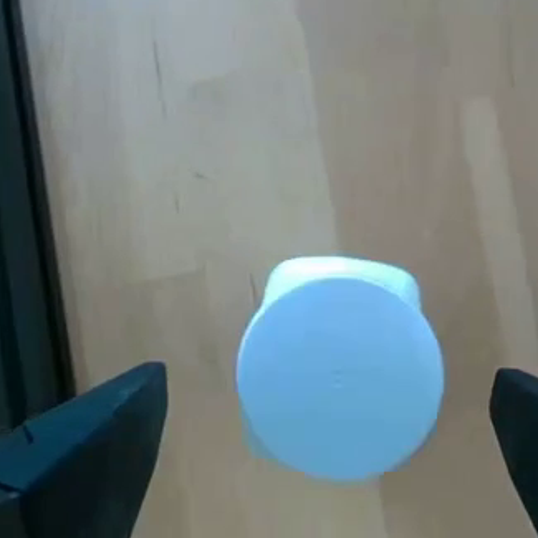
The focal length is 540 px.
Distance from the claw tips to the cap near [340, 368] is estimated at 1.2 cm.
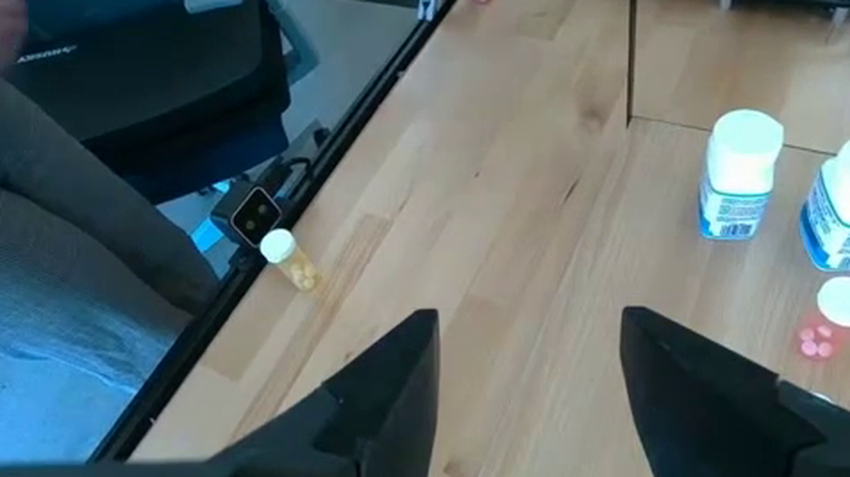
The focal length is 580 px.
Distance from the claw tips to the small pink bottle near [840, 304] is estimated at 26.4 cm.
